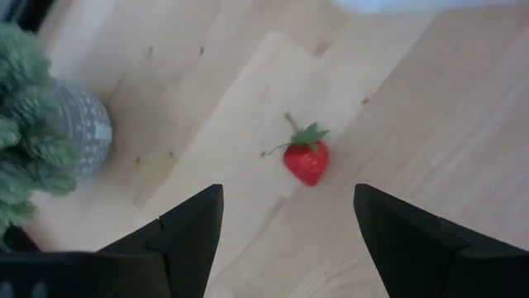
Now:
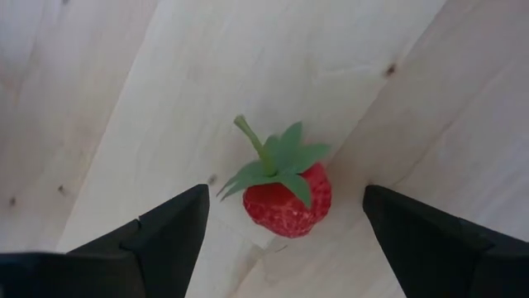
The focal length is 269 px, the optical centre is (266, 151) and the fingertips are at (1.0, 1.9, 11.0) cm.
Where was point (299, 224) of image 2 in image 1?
[310, 167]
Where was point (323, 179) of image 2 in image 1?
[326, 149]
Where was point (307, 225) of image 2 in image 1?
[314, 168]
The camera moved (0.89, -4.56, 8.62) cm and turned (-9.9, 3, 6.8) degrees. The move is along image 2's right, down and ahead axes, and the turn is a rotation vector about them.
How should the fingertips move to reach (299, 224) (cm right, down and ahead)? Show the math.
Match in image 1: (310, 167)
Lens distortion: small
Without the rotation = (310, 167) rotated by (9.9, -3, -6.8) degrees = (295, 116)
Parallax in y = 116 − 224 = -108 px
Pixels from centre = 116 − 151 = -35 px
Depth = (focal length × move down − pixels from centre × move ahead) ÷ parallax = (269 × (-4.56) − (-35) × 8.62) ÷ (-108) = (-1226.64 − (-301.7)) ÷ (-108) = -924.94 ÷ (-108) = 8.6 cm
Right of the camera = (x − centre x) × depth ÷ focal length = (299 − 266) × 8.6 ÷ 269 = 1.1 cm
Down from the camera = (y − centre y) × depth ÷ focal length = (224 − 151) × 8.6 ÷ 269 = 2.3 cm
Offset = (right, down, depth) − fingertips = (1.1, 2.3, 8.6) − (1.0, 1.9, 11.0) = (0.1, 0.4, -2.4) cm
Is that point where the fingertips would close? yes
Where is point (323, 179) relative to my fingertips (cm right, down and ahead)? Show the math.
Match in image 1: (326, 149)
Lens distortion: small
Without the rotation = (326, 149) rotated by (9.9, -3, -6.8) degrees = (309, 96)
Parallax in y = 96 − 179 = -83 px
Pixels from centre = 96 − 151 = -55 px
Depth = (focal length × move down − pixels from centre × move ahead) ÷ parallax = (269 × (-4.56) − (-55) × 8.62) ÷ (-83) = (-1226.64 − (-474.1)) ÷ (-83) = -752.54 ÷ (-83) = 9.1 cm
Right of the camera = (x − centre x) × depth ÷ focal length = (323 − 266) × 9.1 ÷ 269 = 1.9 cm
Down from the camera = (y − centre y) × depth ÷ focal length = (179 − 151) × 9.1 ÷ 269 = 0.9 cm
Offset = (right, down, depth) − fingertips = (1.9, 0.9, 9.1) − (1.0, 1.9, 11.0) = (0.9, -1.0, -1.9) cm
Is that point where the fingertips would close? maybe
